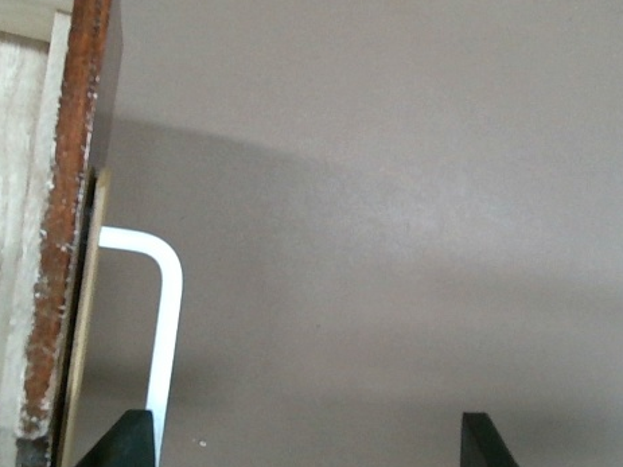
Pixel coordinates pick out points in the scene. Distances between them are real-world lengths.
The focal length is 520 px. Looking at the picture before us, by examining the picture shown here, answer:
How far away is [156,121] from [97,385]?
0.553 feet

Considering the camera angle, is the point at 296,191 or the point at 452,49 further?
the point at 452,49

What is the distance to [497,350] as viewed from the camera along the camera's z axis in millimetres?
394

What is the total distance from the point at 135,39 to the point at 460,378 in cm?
32.5

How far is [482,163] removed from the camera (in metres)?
0.392

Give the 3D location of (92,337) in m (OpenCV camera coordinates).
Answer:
(-0.134, 0.064, 0.326)

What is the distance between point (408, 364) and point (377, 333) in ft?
0.112

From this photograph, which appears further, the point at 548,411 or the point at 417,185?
the point at 548,411

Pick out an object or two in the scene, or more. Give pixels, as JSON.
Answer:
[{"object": "handle", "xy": [160, 358]}]

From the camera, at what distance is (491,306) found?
393 millimetres

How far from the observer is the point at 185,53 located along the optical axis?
13.44 inches

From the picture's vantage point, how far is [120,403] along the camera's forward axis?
329 mm

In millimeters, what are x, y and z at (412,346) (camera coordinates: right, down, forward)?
(74, 83, 377)

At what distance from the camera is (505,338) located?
396 mm

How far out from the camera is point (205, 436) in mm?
341

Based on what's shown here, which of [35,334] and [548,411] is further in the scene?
[548,411]

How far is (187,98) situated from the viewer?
0.341m

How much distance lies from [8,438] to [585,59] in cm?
45.5
